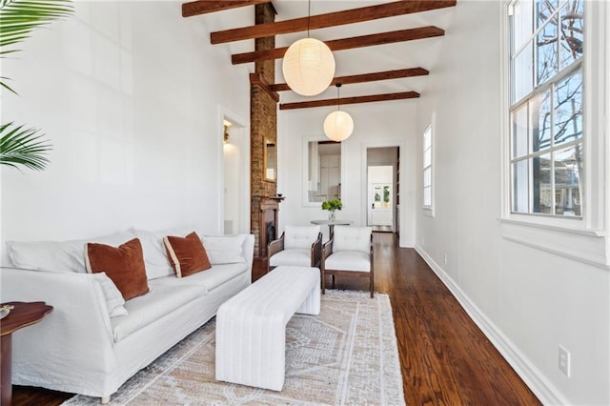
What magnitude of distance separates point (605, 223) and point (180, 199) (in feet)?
11.6

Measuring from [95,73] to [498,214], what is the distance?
3340 mm

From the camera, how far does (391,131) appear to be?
715 centimetres

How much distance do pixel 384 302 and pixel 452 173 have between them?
174 cm

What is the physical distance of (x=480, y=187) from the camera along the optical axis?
2.61 metres

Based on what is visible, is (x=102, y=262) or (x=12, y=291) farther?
(x=102, y=262)

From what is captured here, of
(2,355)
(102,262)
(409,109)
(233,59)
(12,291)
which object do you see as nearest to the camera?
(2,355)

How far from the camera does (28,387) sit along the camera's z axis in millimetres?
1690

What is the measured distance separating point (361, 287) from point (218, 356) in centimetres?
222

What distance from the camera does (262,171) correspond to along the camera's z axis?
5625 mm

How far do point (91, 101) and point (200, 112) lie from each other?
5.30 feet

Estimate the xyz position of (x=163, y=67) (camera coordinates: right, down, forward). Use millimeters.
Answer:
(-1520, -1458, 3205)

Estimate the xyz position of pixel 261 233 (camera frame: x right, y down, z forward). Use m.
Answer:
(-0.80, 0.55, 5.48)

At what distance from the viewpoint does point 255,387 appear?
1.69m

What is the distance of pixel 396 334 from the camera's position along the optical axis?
2.33 metres

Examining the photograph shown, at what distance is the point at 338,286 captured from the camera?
11.9 ft

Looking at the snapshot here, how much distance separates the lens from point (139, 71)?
2.87m

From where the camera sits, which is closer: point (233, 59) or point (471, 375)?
point (471, 375)

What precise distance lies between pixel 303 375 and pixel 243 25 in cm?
519

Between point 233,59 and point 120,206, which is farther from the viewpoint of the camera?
point 233,59

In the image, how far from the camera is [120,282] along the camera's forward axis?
1.90 metres

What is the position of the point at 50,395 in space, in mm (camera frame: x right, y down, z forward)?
(-1393, 1053, 1637)

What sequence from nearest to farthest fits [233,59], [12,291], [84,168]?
[12,291], [84,168], [233,59]
